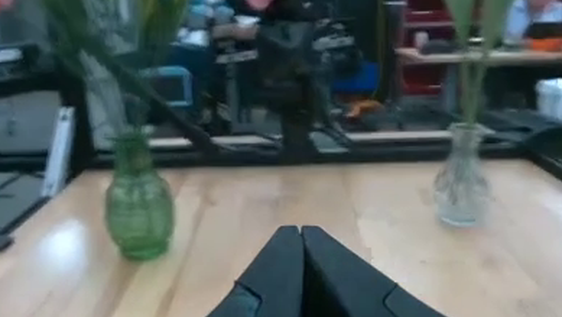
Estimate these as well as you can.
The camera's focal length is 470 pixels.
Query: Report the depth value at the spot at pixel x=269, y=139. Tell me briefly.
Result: Looks like 84.4 cm.
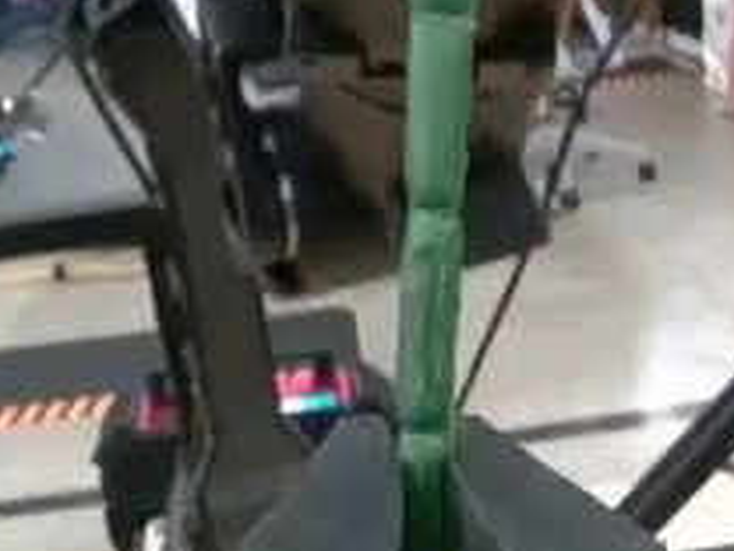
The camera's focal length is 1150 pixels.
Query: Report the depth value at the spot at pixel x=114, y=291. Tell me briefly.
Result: Looks like 363.3 cm.
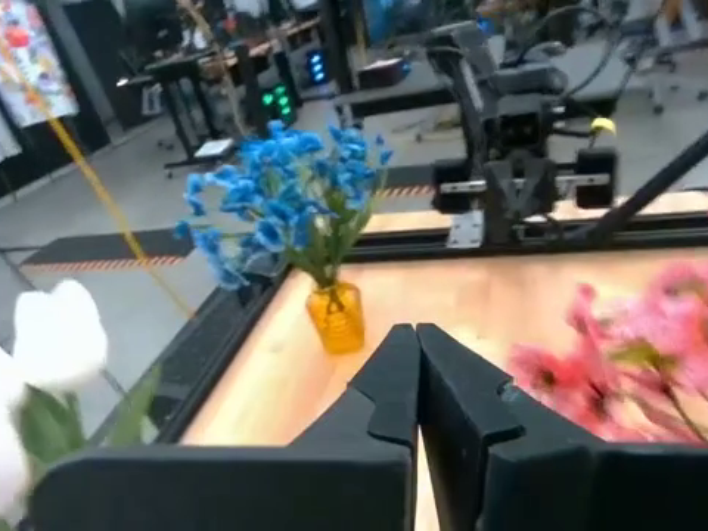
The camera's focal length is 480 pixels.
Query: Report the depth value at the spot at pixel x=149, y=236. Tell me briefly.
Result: Looks like 339.9 cm.
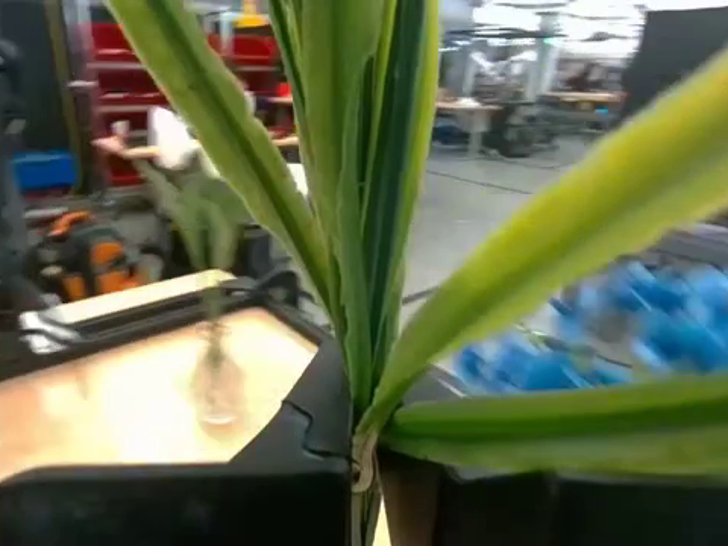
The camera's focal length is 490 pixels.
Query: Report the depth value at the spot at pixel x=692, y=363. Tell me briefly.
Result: Looks like 19.3 cm.
